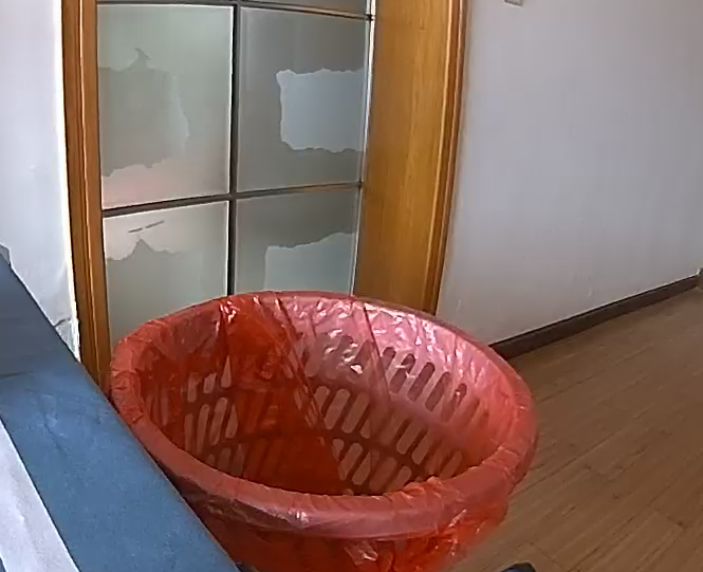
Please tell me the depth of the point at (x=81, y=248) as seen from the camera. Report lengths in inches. That's 44.0 in.
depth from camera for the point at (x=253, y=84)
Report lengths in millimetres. 1602 mm, roughly.
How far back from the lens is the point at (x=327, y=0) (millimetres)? 1667 mm from the camera.
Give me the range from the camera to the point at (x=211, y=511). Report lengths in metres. Its depth is about 0.300 m.
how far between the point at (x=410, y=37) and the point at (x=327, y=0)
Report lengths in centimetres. 24.2 cm or so.
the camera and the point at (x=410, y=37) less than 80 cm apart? nope
